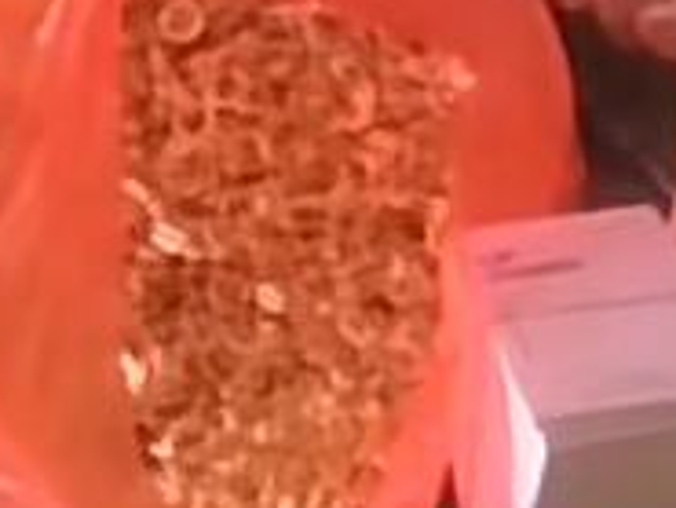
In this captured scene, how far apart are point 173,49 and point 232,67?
0.02 metres

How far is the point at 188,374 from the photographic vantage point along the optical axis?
538 mm

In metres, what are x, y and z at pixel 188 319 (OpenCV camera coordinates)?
(-0.036, 0.016, 0.559)

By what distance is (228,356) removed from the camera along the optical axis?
551 millimetres

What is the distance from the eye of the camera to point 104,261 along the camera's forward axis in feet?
1.40

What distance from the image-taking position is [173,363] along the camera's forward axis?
53.8 cm

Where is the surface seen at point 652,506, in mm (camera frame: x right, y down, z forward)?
(63, 51, 457)

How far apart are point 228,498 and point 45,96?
0.12m

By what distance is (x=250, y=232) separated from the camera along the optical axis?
57.9 centimetres

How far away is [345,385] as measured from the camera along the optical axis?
53.9 centimetres

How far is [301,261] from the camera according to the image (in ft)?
1.88

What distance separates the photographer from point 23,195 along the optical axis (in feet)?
1.38

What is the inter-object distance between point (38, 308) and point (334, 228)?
0.16 m

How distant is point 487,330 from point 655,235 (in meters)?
0.05

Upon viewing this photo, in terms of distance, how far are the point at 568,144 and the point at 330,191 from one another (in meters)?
0.06

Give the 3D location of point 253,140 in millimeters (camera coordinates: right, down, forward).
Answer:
(-22, -29, 597)

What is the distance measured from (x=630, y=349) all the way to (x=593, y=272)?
23 mm

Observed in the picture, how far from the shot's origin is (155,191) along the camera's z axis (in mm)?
587
